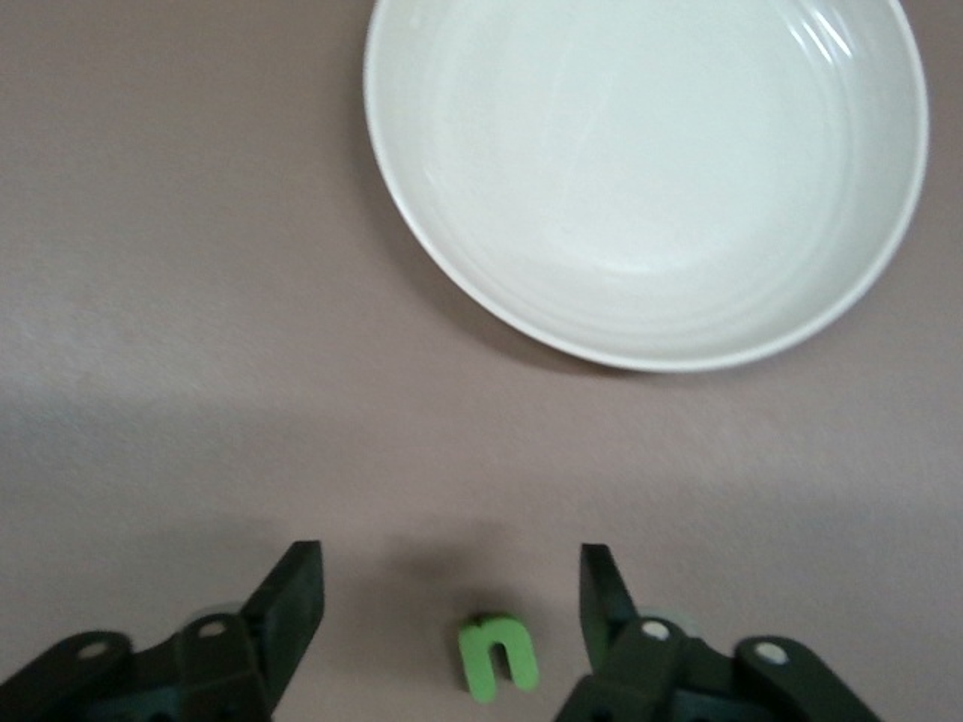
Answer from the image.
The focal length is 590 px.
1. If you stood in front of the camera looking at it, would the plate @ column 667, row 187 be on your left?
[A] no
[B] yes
B
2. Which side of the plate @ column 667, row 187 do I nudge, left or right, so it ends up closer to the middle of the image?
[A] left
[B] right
B
